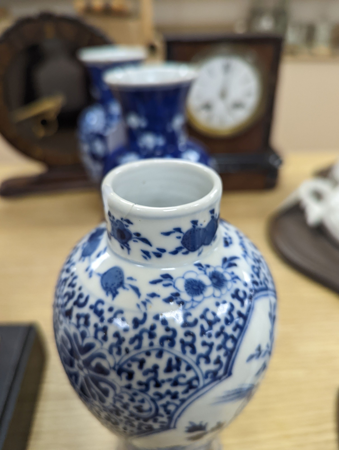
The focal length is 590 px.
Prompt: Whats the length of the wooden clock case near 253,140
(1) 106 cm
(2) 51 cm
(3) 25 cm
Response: 3

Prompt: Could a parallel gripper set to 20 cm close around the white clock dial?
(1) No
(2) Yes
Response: 2

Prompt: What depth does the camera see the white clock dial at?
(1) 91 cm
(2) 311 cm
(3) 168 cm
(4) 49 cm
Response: 1

